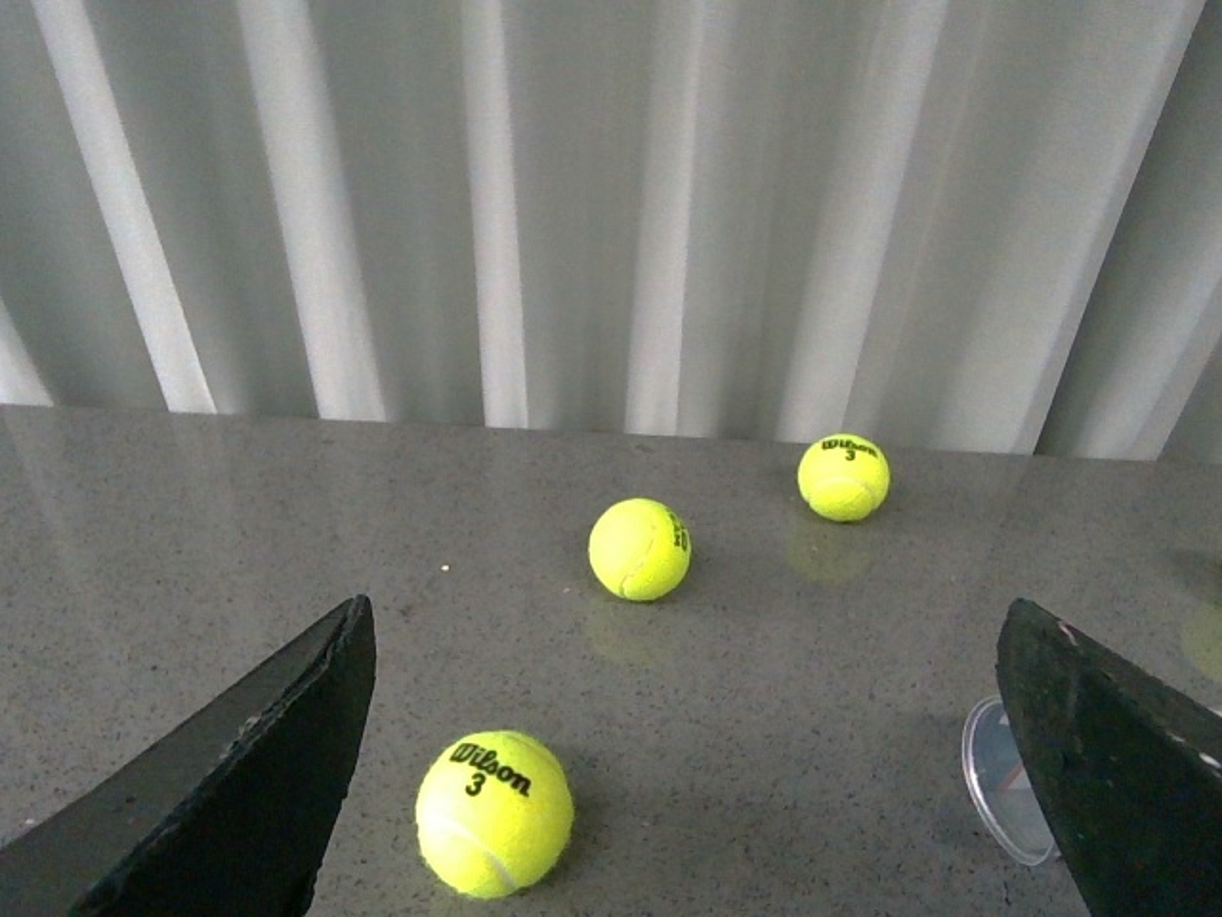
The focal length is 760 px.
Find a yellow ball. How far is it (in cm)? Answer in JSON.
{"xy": [493, 803], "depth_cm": 31.3}
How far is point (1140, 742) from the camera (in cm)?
7.6
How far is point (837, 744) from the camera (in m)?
0.420
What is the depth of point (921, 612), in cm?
52.1
